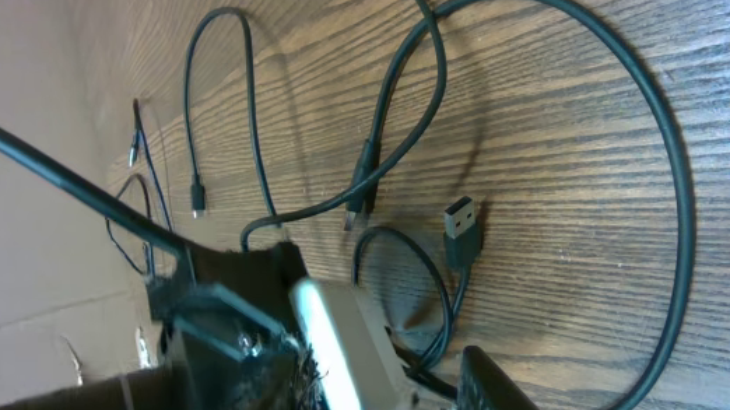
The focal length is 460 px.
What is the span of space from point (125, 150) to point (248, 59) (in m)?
0.459

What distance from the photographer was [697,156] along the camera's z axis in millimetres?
120

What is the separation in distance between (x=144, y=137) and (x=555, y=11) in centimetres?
55.4

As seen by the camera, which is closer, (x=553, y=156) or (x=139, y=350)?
(x=553, y=156)

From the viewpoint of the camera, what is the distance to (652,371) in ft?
0.455

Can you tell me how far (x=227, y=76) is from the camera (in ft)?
1.163

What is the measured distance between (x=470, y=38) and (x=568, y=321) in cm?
11.2

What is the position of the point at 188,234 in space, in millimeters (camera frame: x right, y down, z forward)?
(-194, 32, 514)

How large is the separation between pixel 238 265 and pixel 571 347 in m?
0.121

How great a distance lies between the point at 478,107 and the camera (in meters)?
0.175

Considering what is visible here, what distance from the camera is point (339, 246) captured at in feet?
0.896

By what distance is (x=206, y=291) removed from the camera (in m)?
0.122

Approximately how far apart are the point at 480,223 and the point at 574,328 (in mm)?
53

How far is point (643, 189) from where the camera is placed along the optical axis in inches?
5.22

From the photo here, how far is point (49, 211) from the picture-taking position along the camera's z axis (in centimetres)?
80.1

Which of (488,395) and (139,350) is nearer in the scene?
(488,395)

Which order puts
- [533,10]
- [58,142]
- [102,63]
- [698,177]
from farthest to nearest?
[58,142]
[102,63]
[533,10]
[698,177]

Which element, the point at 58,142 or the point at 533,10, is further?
the point at 58,142

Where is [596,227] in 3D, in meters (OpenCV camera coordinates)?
(0.077, 0.007, 0.146)

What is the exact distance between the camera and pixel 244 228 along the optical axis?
0.385 m

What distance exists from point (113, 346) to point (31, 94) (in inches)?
18.04

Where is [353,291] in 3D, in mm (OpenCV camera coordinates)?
(-3, 25, 132)

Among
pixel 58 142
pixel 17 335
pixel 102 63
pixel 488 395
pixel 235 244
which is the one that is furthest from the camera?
pixel 58 142
